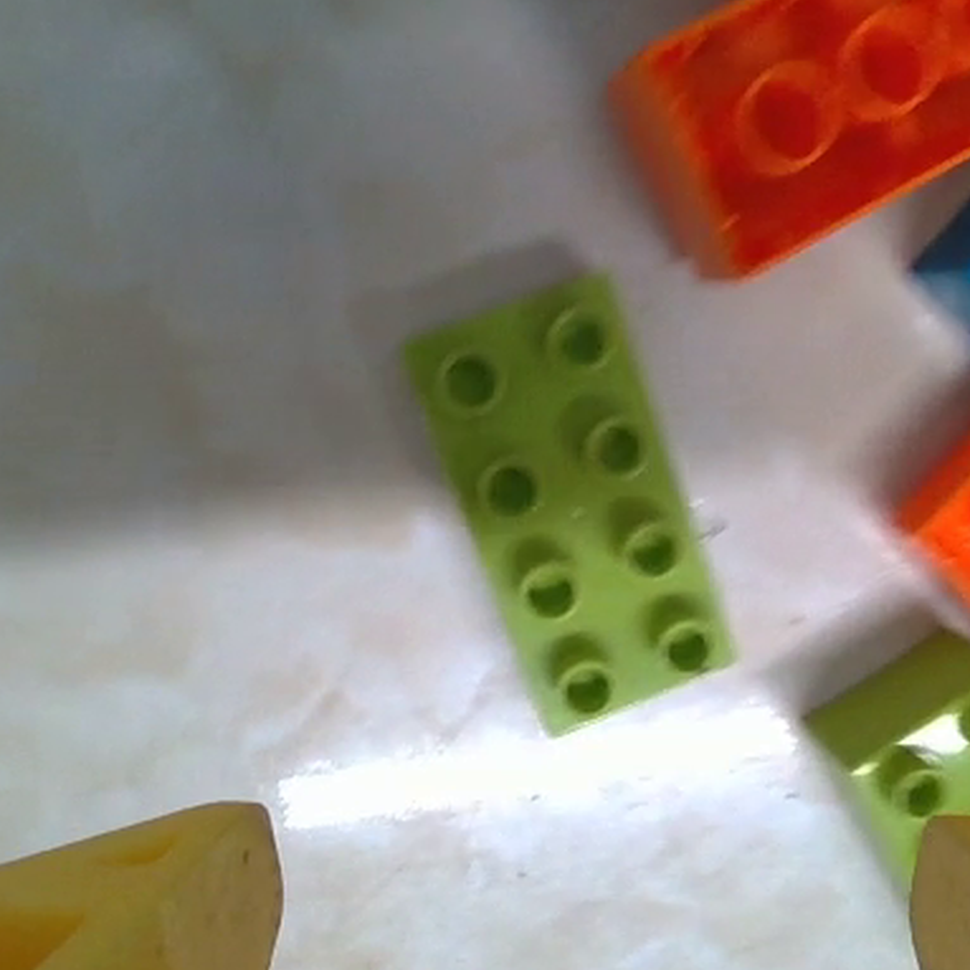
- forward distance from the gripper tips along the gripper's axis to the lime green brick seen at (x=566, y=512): 5.9 cm
